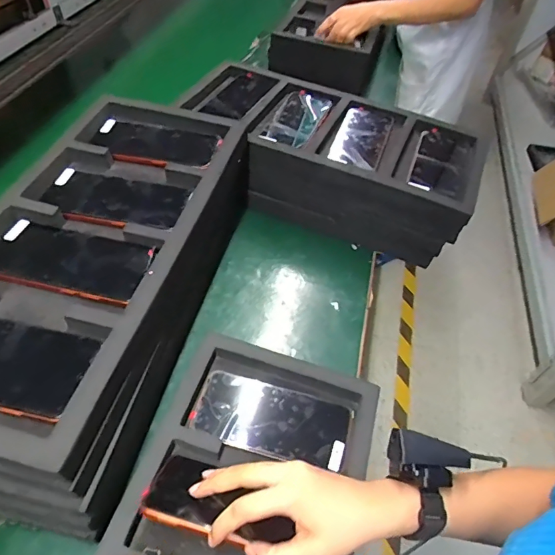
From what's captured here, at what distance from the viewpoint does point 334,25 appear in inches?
38.16

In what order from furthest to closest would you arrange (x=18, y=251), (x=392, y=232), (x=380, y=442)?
(x=380, y=442)
(x=392, y=232)
(x=18, y=251)

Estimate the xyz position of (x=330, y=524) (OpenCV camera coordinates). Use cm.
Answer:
(4.4, 20.6, 36.5)

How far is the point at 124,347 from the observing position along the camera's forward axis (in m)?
0.377

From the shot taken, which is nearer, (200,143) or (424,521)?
(424,521)

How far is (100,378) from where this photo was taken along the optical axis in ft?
1.176

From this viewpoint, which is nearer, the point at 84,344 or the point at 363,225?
the point at 84,344

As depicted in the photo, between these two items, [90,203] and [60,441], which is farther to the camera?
[90,203]

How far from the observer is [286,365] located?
0.525 meters

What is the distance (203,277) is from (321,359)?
19.8cm

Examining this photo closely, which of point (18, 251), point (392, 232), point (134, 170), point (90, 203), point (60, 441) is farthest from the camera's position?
point (392, 232)

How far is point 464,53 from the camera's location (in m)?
1.205

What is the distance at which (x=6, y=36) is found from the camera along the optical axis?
110.9 centimetres

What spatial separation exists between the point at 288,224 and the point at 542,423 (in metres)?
1.111

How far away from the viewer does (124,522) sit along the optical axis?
408mm

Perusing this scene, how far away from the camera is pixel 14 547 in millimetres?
408

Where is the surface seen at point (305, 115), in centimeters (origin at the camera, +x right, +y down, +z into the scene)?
(4.6, -27.1, 73.0)

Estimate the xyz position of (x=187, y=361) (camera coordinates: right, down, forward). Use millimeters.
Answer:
(-112, 104, 545)

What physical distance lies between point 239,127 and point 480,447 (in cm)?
124.3

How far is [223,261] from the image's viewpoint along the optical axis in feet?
2.210

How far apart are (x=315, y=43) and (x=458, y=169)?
21.08 inches

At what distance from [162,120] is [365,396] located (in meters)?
0.474

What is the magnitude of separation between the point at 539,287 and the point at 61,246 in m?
1.567
